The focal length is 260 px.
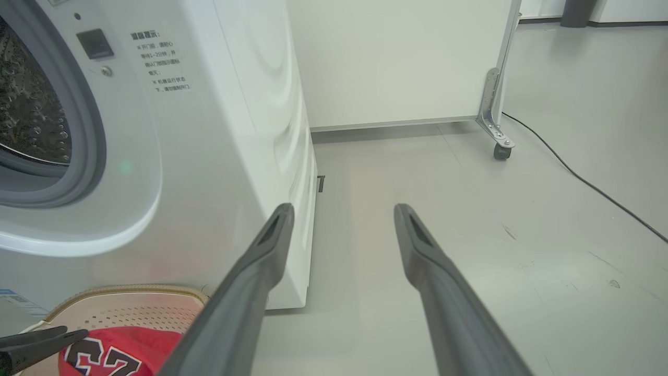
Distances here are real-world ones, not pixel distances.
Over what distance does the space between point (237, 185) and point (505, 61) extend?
831 mm

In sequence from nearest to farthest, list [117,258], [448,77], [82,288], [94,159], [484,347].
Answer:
[484,347], [94,159], [117,258], [82,288], [448,77]

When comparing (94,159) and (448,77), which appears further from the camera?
(448,77)

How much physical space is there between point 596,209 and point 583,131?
1.373 feet

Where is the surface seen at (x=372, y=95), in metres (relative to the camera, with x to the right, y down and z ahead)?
(0.128, -0.280, 0.795)

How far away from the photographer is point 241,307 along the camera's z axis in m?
0.060

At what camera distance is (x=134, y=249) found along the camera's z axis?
0.320m

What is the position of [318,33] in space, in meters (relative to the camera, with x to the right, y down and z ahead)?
(-0.036, -0.409, 0.684)

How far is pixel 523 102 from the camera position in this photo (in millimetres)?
1030

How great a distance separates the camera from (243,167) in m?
0.249

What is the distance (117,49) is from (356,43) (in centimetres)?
62.5

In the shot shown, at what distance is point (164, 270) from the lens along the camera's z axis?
35.2cm

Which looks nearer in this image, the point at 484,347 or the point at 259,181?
the point at 484,347

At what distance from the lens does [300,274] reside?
423mm

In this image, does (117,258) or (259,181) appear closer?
(259,181)

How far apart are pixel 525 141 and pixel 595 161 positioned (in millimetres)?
184

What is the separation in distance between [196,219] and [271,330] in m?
0.257

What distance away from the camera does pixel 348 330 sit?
0.421m

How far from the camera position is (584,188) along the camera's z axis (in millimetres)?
615

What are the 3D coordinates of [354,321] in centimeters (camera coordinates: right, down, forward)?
(3.9, 22.8, 43.1)

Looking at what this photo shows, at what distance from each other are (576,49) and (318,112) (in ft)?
6.056

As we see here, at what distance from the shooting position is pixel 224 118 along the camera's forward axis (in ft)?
0.709

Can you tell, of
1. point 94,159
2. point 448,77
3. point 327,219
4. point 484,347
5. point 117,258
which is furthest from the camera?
point 448,77
